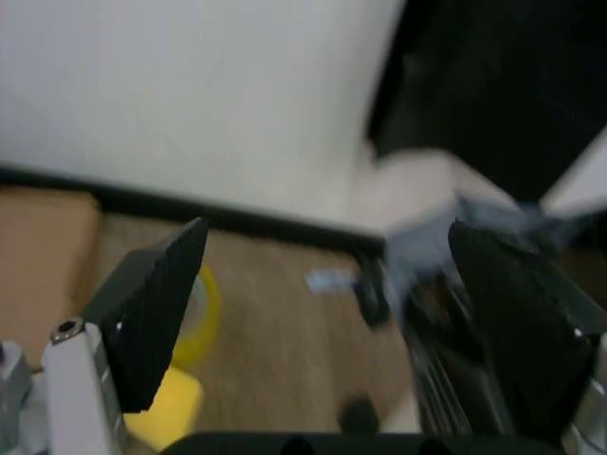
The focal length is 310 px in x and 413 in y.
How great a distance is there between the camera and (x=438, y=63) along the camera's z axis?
360 mm

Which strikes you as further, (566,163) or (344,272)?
(344,272)

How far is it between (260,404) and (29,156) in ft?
1.417

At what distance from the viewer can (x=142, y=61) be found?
0.377 meters

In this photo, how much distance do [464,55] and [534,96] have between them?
11.5 centimetres

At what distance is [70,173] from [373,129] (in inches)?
18.05

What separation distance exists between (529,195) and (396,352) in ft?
0.914

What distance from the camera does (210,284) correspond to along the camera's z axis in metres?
0.455

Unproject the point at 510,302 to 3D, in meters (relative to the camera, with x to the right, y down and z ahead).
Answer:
(0.062, 0.016, 0.093)

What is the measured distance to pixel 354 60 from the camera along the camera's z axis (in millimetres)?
396

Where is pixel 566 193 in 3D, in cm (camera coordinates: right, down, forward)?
(47.4, -5.4, 55.5)

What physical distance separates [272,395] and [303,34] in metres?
0.368

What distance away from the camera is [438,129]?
44.0cm

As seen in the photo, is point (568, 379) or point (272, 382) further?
point (272, 382)

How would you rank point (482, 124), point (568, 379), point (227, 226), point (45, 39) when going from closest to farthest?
point (568, 379) → point (45, 39) → point (482, 124) → point (227, 226)

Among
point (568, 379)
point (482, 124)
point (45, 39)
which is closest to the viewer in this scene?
point (568, 379)

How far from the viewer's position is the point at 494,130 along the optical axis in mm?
437

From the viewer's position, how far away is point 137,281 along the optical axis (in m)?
0.084

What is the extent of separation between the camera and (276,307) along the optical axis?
51.7 cm

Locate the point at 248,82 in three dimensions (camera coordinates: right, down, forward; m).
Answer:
(-0.073, -0.148, 0.404)

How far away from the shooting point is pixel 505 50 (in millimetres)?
372

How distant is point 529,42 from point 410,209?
25.3 centimetres
